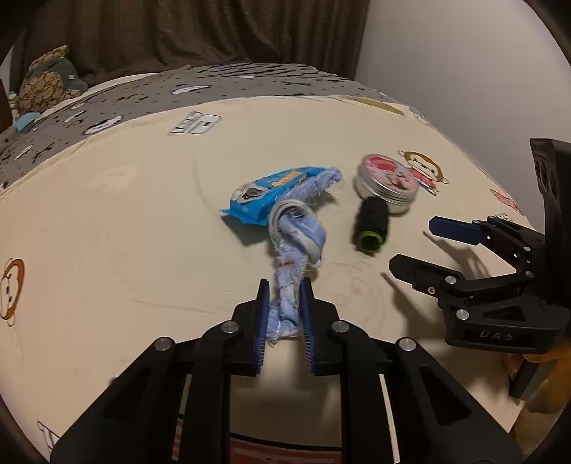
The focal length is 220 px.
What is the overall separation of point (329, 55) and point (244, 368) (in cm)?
177.9

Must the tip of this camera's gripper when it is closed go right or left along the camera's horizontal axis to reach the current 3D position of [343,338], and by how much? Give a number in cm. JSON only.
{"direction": "right", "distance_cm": 2.1}

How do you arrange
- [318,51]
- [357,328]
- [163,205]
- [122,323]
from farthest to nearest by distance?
1. [318,51]
2. [163,205]
3. [122,323]
4. [357,328]

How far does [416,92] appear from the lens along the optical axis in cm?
106.0

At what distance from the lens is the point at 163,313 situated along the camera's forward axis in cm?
11.3

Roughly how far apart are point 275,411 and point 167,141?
0.988 feet

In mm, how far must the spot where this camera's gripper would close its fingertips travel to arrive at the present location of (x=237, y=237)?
53

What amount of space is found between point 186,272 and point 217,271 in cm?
2.1

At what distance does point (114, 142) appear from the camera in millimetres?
236

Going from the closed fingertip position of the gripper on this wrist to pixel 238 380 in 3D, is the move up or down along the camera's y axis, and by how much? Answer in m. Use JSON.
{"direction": "down", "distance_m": 0.045}

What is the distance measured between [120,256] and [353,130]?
0.359 m

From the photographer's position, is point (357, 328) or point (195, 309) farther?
point (195, 309)

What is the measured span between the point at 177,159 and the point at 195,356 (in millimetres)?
215

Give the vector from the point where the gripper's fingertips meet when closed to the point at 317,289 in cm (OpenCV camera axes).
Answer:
(2.1, 0.4, 0.8)

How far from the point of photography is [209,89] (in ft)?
1.357

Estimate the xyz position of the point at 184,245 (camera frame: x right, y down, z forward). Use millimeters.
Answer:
(-73, 11, 147)

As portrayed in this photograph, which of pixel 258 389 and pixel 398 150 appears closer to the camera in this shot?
pixel 258 389

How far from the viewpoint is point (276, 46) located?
1044 mm

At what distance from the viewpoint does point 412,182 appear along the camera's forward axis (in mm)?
196

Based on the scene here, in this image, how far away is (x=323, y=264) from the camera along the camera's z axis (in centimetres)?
15.2

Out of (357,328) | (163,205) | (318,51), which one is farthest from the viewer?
(318,51)

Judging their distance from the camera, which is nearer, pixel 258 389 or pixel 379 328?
pixel 258 389

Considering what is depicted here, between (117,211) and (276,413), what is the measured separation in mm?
202

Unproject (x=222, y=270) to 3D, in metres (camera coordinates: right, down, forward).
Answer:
(-0.041, 0.026, 0.139)

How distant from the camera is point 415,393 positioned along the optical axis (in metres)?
0.041

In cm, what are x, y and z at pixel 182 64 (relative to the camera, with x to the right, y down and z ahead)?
(-57.2, -92.4, 86.8)

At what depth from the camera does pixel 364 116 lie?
1.271 ft
